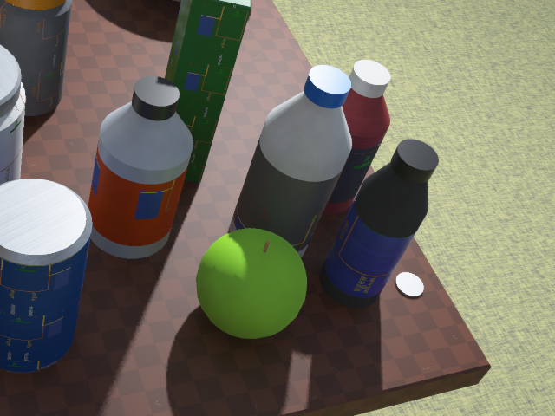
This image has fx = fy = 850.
Depth-wise, of the bottle @ <297, 160> and the coin @ <409, 284>, the nearer is the bottle.
Between pixel <87, 2> and pixel <24, 275>, the one more in the foreground is pixel <24, 275>.
In this image, the depth of pixel <541, 54> is roughly 253.5cm.
As far as I can tell, pixel <14, 272> is 47.6cm from the camera.
The depth of pixel <427, 283> is 70.6cm.
